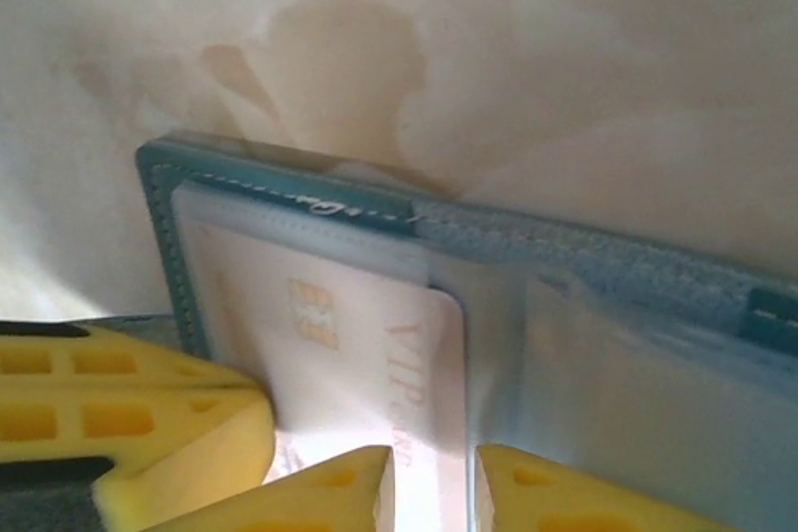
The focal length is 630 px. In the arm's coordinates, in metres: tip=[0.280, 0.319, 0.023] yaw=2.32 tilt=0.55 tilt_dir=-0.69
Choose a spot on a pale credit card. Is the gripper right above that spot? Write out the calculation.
Pale credit card: at (356, 350)
Spot straight below the gripper: (452, 452)
Offset right in the image ≈ -0.017 m
Offset up in the image ≈ 0.012 m
Image right, in the arm's axes = (cos(yaw), sin(yaw)) = (cos(2.32), sin(2.32)) = (-0.681, 0.732)
Image up, in the arm's axes = (-sin(yaw), cos(yaw)) = (-0.732, -0.681)
Move = offset right · image right + offset up · image up = -0.017 · (-0.681, 0.732) + 0.012 · (-0.732, -0.681) = (0.003, -0.021) m
Target = tip + move = (0.280, 0.319) + (0.003, -0.021) = (0.283, 0.298) m
Length of the move = √(0.003² + (-0.021)²) = 0.021 m
Lined up (within 0.02 m)? 0.021 ≥ 0.02, so no
